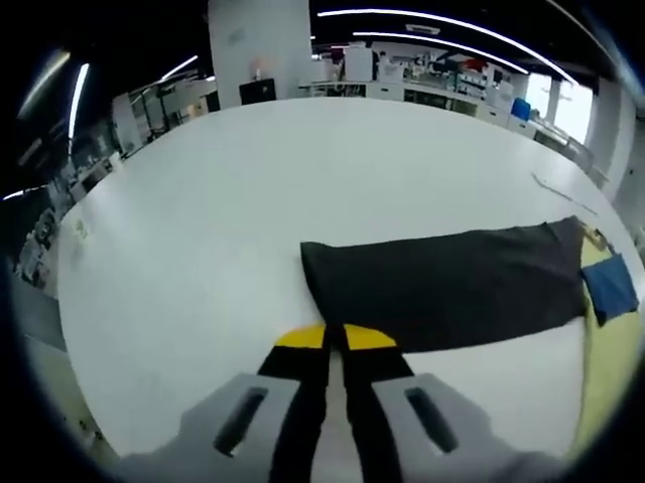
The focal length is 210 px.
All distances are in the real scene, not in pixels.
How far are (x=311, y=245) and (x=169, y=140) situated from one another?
39.48 inches

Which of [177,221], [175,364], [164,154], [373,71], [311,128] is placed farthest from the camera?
[373,71]

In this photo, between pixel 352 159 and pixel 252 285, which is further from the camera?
pixel 352 159

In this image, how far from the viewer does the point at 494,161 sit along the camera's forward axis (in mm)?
328

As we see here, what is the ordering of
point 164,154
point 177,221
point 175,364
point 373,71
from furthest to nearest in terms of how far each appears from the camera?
point 373,71
point 164,154
point 177,221
point 175,364

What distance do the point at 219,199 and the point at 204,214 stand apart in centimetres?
3.2

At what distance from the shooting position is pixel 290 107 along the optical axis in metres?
0.728

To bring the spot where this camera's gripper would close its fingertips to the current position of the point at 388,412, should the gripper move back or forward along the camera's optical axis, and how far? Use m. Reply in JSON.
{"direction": "back", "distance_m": 0.081}

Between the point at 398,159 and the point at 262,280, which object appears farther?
the point at 398,159

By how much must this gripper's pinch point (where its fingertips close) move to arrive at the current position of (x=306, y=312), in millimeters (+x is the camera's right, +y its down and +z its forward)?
(-15, 3, 18)

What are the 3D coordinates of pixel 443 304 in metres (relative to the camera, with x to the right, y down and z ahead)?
(0.083, 0.050, 0.137)

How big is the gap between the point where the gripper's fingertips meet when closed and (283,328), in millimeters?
35

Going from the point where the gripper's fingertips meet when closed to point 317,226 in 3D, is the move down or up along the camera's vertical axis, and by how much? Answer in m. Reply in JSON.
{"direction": "up", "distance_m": 0.060}

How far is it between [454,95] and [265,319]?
8.342ft

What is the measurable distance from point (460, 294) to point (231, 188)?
0.299 metres

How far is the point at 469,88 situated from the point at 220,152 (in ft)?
20.244

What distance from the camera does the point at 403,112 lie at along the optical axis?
59.3 centimetres

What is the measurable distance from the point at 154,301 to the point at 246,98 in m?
2.423

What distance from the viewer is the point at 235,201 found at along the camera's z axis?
0.248 m

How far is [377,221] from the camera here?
20.7 centimetres

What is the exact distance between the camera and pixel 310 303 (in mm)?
149

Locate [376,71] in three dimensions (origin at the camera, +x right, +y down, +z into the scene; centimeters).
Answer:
(47.0, -176.0, 173.0)

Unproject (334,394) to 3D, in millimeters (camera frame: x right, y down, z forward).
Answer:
(1, 93, 101)

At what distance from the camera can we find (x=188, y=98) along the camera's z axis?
3.229 meters

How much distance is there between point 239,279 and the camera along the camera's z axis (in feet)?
0.539

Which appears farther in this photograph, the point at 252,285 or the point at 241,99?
the point at 241,99

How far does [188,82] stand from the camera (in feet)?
9.625
